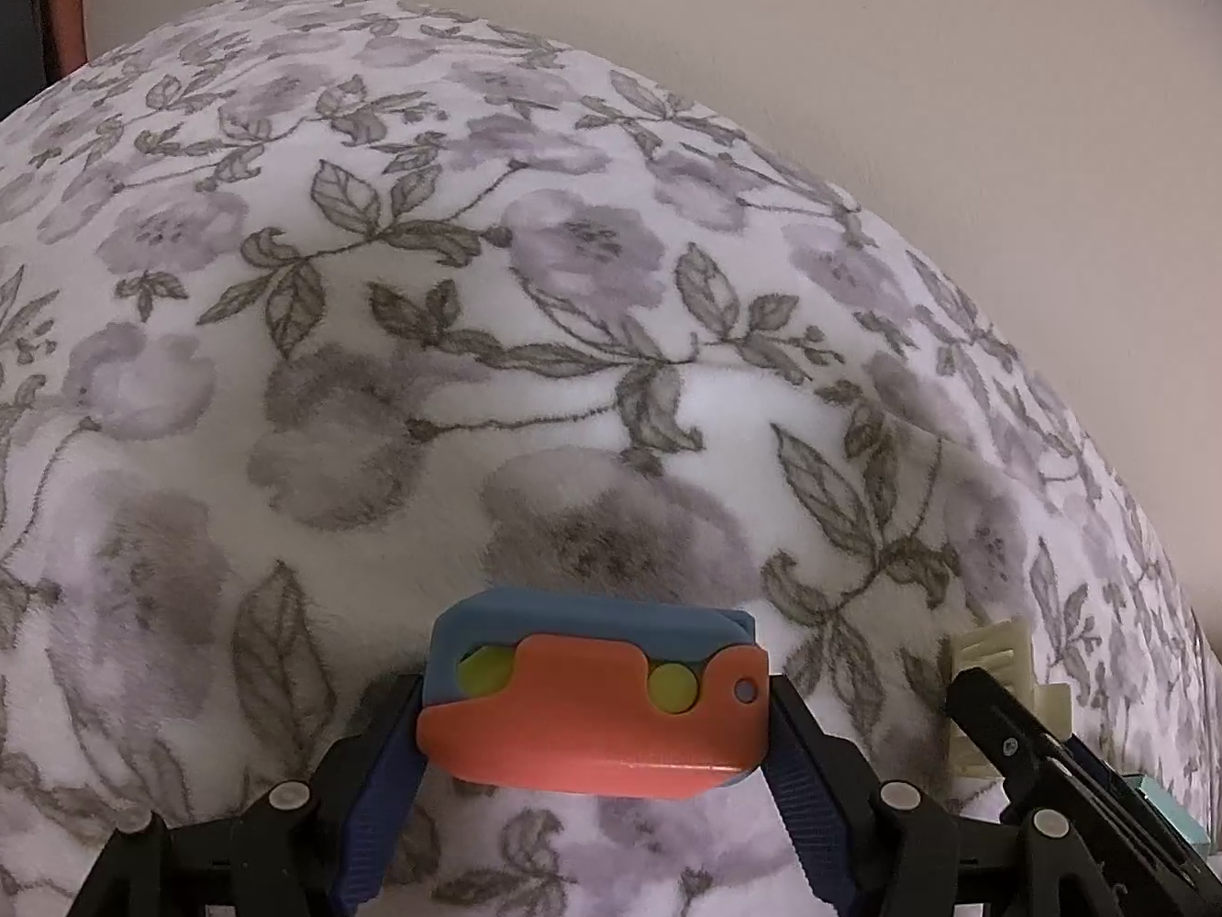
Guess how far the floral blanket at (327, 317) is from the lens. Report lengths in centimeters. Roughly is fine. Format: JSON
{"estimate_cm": 16}
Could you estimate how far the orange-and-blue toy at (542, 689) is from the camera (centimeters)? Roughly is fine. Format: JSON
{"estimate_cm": 10}
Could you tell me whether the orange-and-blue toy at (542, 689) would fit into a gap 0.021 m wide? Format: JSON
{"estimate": false}
